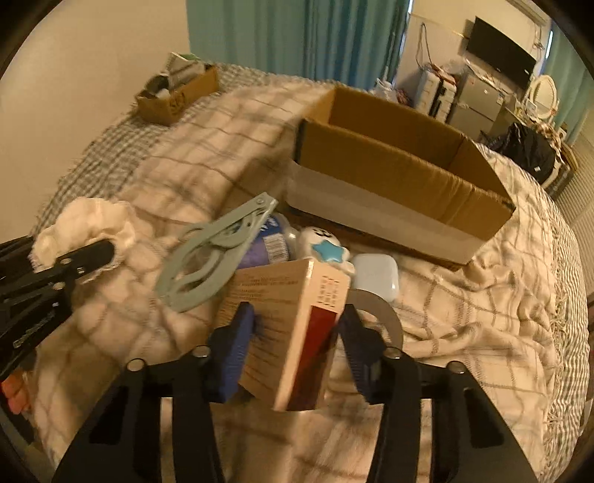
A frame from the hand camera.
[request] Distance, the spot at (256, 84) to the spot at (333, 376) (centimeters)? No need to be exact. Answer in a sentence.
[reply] In the real scene, the spot at (256, 84) and the spot at (333, 376) are separated by 65 cm, point to point.
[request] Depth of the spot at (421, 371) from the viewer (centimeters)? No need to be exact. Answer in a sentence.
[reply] The spot at (421, 371) lies at roughly 7 cm from the camera.
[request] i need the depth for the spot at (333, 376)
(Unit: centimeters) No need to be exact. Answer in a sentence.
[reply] The distance between the lens and the spot at (333, 376) is 16 cm.
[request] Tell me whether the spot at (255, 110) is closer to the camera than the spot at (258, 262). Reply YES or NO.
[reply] NO
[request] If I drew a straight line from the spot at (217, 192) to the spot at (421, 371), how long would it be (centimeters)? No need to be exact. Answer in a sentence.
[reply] The Euclidean distance from the spot at (217, 192) to the spot at (421, 371) measures 26 cm.
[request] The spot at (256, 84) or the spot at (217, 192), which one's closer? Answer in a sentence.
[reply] Of the spot at (217, 192) and the spot at (256, 84), the camera is closer to the spot at (217, 192).
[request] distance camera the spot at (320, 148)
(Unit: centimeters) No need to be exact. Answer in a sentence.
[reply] From where the picture was taken, the spot at (320, 148) is about 17 cm away.
